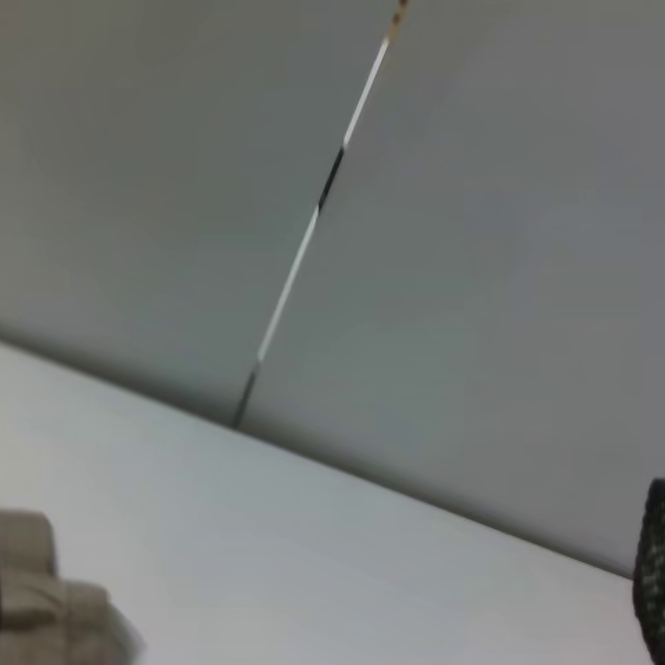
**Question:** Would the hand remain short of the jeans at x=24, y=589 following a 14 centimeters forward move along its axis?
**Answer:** yes

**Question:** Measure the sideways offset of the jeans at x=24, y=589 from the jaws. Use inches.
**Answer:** left 5.5 inches

